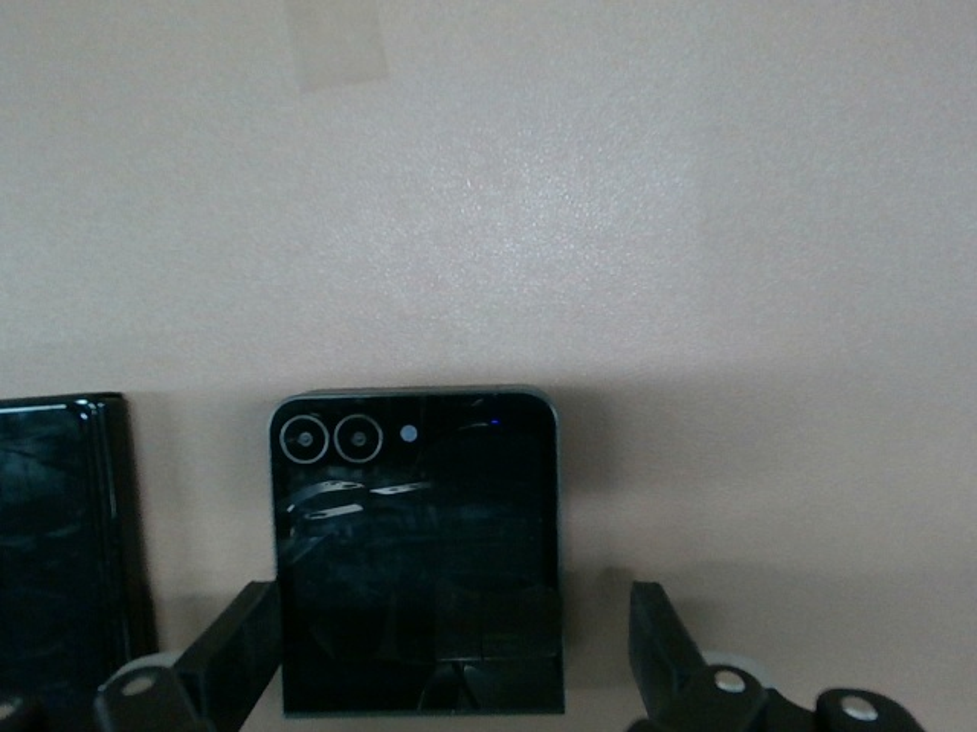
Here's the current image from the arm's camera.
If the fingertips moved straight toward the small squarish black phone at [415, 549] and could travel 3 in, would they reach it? yes
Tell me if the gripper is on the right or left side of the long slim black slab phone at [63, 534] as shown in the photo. right
